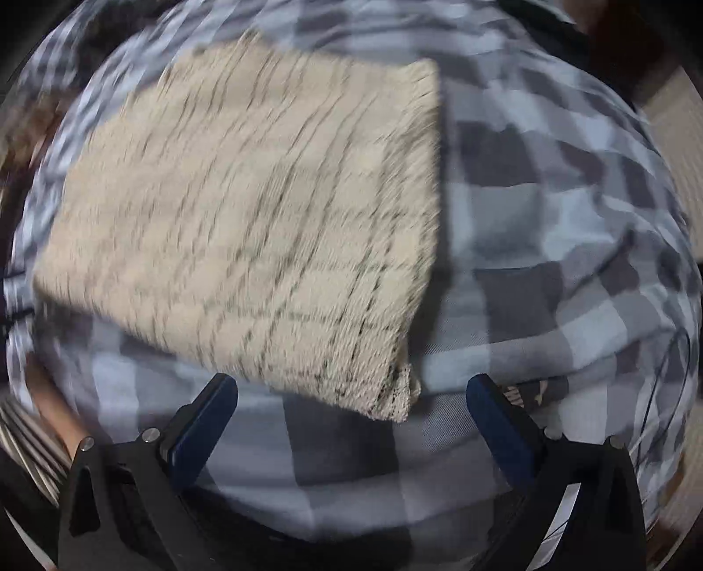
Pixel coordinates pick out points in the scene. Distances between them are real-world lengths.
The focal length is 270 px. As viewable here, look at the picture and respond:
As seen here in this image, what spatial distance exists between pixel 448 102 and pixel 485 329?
233 millimetres

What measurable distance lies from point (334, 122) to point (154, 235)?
197 millimetres

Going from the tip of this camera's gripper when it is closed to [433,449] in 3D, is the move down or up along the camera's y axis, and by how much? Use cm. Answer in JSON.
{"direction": "down", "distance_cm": 7.7}

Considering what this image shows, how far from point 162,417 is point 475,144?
390mm

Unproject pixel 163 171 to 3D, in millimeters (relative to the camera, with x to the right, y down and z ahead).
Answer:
(-201, -135, 210)

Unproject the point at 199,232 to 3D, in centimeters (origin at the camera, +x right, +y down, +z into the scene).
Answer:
(-12.9, -5.6, 19.6)

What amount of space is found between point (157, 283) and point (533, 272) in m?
0.318

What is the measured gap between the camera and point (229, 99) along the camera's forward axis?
214mm

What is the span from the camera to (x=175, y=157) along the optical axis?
0.212 metres

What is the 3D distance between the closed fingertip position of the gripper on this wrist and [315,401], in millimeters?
73

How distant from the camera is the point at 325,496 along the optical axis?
6.87 inches

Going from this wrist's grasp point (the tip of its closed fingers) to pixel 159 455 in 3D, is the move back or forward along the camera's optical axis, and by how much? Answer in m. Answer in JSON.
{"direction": "back", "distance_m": 0.078}

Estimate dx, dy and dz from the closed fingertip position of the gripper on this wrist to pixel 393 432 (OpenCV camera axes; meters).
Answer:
(0.028, 0.061, 0.050)

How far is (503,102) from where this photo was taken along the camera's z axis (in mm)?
217

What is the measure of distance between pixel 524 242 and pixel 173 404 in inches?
13.29

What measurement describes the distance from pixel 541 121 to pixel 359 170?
25.0 cm

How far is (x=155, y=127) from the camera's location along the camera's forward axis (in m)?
0.219

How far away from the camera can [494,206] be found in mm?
200

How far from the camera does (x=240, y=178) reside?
19.9 cm

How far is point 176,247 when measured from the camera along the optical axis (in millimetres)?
196

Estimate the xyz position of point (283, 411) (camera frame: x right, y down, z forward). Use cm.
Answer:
(-5.3, 8.4, 18.5)

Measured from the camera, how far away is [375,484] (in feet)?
0.570
